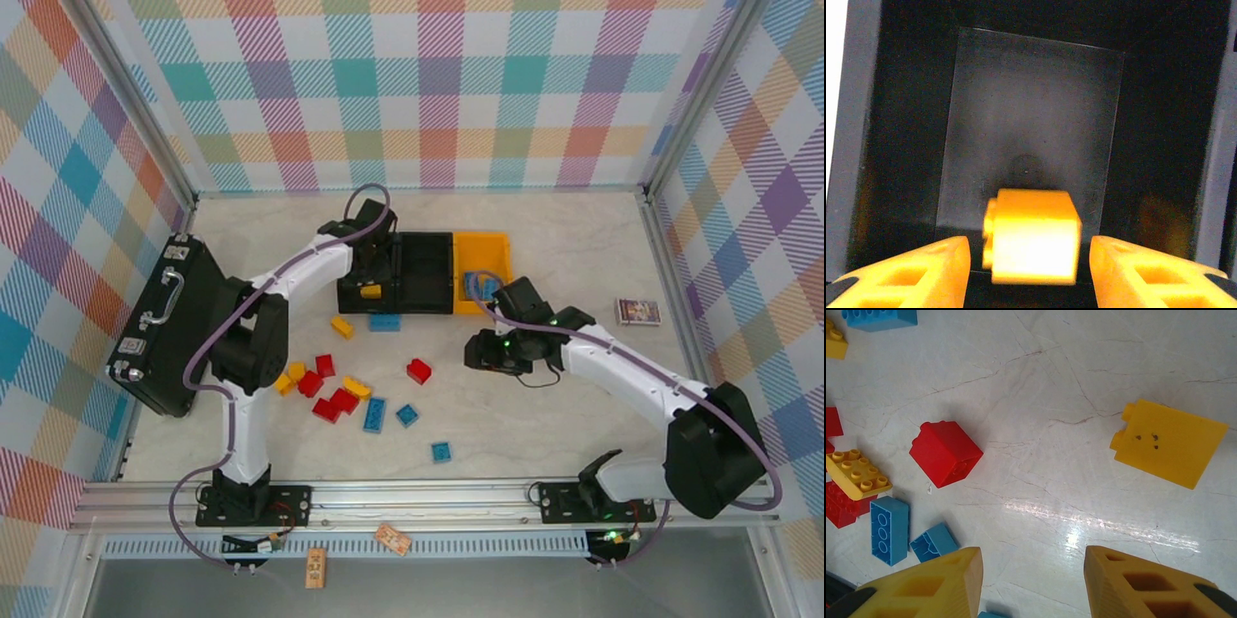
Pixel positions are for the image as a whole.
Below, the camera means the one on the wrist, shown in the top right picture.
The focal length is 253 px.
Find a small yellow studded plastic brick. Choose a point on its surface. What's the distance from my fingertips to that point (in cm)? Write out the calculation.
Where the fingertips would meet: pixel (1030, 250), depth ~ 9.3 cm
Small yellow studded plastic brick: pixel (1031, 234), depth ~ 10.1 cm
Ahead = object depth - fingertip depth = 10.1 - 9.3 = 0.8 cm
Right of the fingertips ~ 0.1 cm
Down from the fingertips ~ -0.3 cm
Distance = sqrt(ahead**2 + right**2 + down**2) = sqrt(0.8**2 + 0.1**2 + (-0.3)**2) = 0.9 cm
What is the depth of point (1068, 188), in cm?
14.9
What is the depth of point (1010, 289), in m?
0.134
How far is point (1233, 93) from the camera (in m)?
0.075
